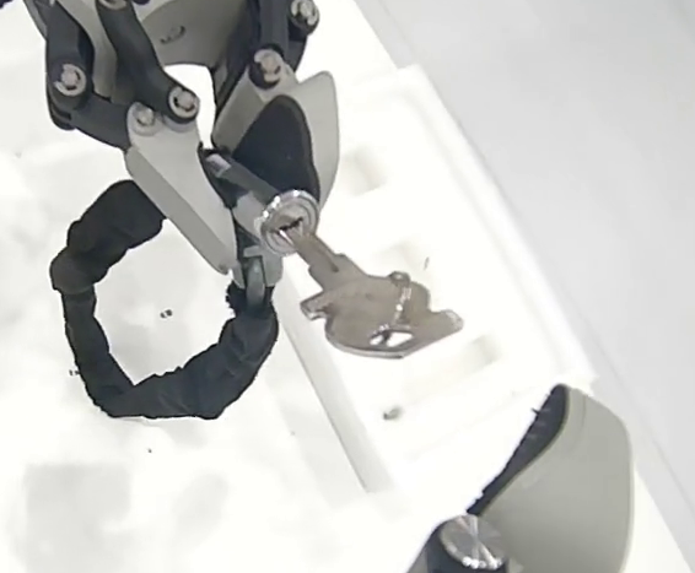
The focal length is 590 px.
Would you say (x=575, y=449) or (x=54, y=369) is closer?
(x=575, y=449)

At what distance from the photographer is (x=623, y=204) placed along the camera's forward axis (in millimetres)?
1603

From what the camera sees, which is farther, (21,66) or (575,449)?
(21,66)

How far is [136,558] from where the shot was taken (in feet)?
1.213

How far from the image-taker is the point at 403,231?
512 millimetres

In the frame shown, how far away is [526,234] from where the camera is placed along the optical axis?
1447mm

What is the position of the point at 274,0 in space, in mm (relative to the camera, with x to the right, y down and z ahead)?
(-23, -88, 192)

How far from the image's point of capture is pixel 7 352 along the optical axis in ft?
1.236

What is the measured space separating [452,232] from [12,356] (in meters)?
0.363

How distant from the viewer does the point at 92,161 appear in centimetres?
44.9

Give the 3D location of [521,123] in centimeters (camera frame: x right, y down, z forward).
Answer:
(38.4, -37.3, 155.9)

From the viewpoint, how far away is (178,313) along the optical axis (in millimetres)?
440

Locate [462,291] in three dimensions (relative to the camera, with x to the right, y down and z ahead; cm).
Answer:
(8.8, 0.5, 51.8)

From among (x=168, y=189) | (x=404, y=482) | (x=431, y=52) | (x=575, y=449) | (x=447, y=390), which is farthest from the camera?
(x=431, y=52)

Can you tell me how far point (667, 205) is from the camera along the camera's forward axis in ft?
5.463

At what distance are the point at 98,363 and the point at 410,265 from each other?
0.259m

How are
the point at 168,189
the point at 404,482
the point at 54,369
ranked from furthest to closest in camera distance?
the point at 404,482, the point at 54,369, the point at 168,189

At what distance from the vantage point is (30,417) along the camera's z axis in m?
0.369

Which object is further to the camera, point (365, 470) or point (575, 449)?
point (365, 470)

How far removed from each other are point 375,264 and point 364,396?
108 mm

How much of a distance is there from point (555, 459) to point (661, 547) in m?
0.557

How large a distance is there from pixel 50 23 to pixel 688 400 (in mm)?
1588

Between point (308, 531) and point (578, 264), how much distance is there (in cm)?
119.6
